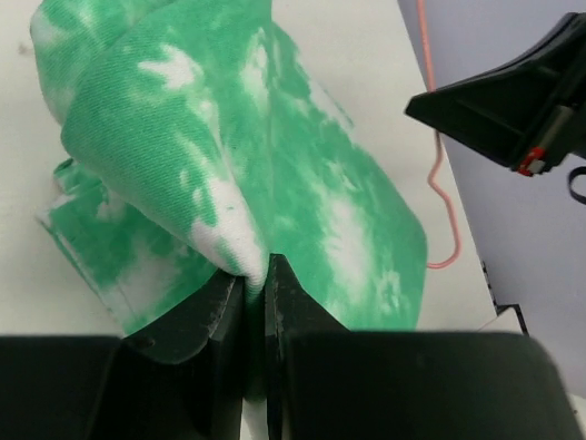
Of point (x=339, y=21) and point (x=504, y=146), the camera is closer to point (x=504, y=146).
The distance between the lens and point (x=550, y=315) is 74 cm.
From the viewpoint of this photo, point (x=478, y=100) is 29 cm away.
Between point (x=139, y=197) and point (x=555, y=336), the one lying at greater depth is point (x=555, y=336).
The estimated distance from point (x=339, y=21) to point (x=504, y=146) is 44 cm.
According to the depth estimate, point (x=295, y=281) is 11 cm from the camera.
